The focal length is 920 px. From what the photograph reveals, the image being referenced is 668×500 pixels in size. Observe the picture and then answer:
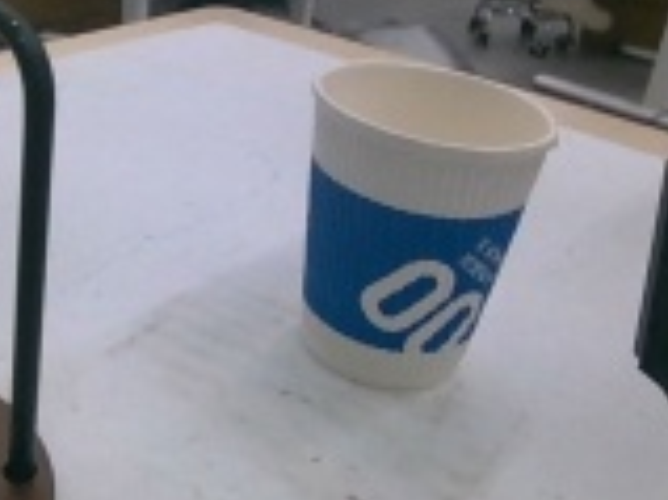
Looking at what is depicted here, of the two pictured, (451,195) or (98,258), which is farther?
(98,258)

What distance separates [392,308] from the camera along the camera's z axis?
291 mm

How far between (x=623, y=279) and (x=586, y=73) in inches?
113.43

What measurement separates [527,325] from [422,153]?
0.421 feet

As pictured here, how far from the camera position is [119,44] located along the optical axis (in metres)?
0.602

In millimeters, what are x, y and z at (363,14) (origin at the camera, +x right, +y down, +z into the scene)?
(104, -897, 3471)

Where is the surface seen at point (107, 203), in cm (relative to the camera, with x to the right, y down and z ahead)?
(-10.1, -2.0, 39.4)

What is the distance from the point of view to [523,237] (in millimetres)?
431

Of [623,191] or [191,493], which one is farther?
[623,191]

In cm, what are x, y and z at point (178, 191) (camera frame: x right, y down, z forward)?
(-7.3, -2.7, 41.7)

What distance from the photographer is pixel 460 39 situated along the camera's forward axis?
3322mm

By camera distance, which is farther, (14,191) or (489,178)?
(14,191)

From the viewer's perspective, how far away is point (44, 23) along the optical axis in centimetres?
261.0

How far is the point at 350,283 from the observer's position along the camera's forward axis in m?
0.293

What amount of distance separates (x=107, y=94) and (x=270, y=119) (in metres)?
0.096

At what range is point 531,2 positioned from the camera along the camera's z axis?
337.7cm

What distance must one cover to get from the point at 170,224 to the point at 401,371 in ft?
0.430

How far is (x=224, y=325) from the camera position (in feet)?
1.074

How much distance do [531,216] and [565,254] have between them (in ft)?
0.122

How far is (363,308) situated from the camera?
29.5cm

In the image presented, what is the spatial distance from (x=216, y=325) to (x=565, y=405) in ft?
0.399

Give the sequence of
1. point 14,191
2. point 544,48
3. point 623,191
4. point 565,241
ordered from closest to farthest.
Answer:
point 14,191 < point 565,241 < point 623,191 < point 544,48

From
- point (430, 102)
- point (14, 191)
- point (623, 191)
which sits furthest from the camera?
point (623, 191)
